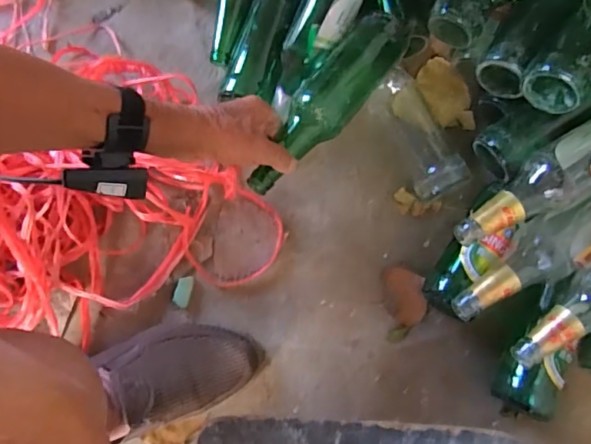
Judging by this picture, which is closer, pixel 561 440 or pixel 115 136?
pixel 115 136

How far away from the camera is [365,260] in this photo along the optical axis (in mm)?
663

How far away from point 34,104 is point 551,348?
518mm

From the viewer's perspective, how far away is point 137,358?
1.944ft

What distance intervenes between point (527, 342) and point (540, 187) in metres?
0.160

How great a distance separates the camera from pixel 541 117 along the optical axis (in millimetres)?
598

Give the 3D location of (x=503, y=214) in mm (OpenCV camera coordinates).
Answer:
(216, -9, 537)

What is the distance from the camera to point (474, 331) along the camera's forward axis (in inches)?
25.43

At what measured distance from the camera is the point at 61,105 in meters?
0.386

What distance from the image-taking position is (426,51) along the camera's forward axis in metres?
0.720

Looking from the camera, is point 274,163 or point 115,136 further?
point 274,163

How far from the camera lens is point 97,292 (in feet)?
2.117

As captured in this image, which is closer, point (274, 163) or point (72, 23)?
point (274, 163)

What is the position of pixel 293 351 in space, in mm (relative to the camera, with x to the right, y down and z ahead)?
(-3, 155, 638)

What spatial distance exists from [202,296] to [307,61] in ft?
1.047

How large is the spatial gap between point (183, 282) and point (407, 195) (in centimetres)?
30.7

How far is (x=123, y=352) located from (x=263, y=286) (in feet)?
0.583

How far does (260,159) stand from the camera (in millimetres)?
519

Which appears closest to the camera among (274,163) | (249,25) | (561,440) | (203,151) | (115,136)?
(115,136)

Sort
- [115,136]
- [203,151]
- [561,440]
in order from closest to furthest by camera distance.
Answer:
1. [115,136]
2. [203,151]
3. [561,440]

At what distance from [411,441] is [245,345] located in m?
0.242

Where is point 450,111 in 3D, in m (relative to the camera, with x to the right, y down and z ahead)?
(0.215, -0.153, 0.708)

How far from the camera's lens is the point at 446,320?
2.151ft
